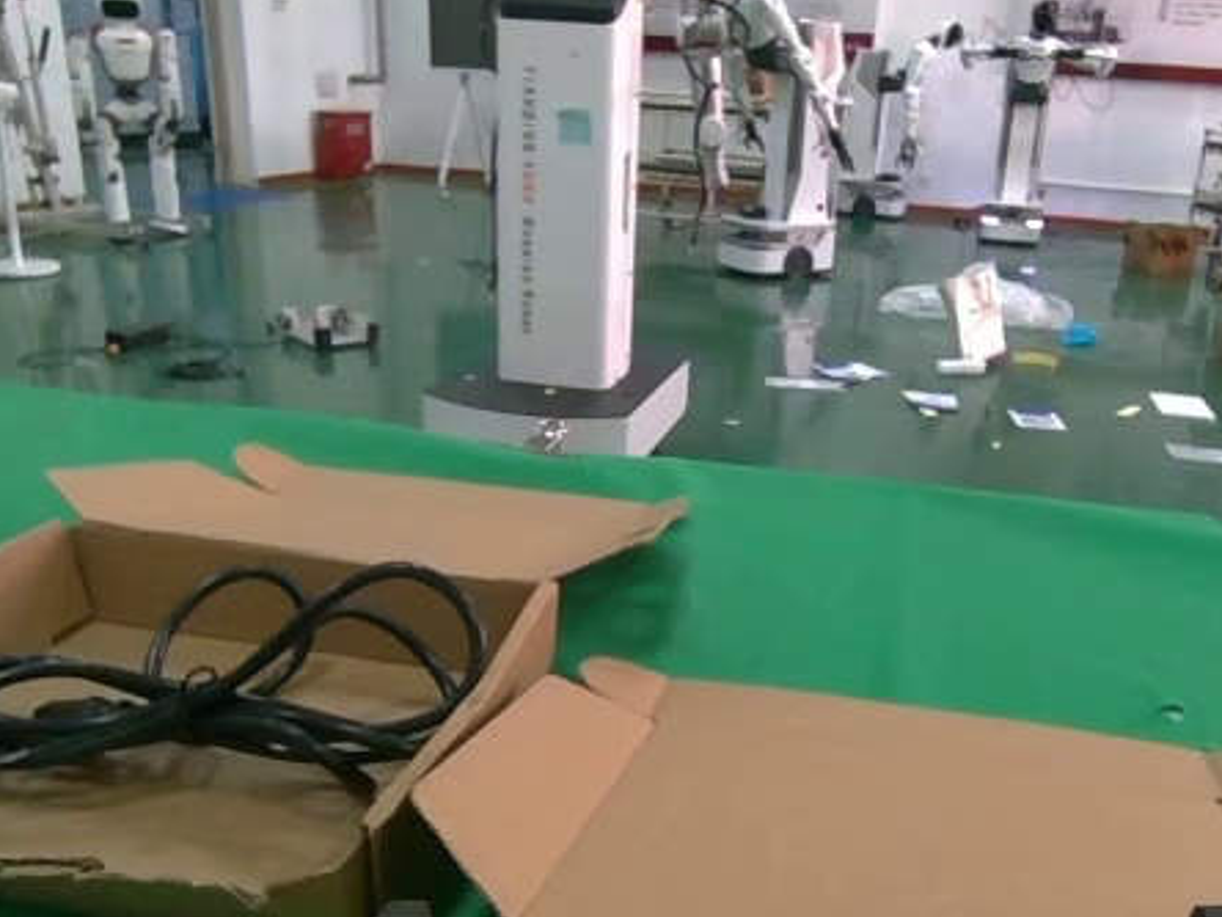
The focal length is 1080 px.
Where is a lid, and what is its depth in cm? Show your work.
Position in the image: (496, 532)
Opposite edges: (53, 473), (630, 545)
Apparent size = √((630 - 53)² + (545 - 473)²) = 581 px
Actual size ≈ 30.6 cm
Depth = focal length · actual size / apparent size = 1080 · 30.6 / 581 = 56.9 cm
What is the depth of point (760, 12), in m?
4.65
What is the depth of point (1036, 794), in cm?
42.2
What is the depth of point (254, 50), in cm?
627.9
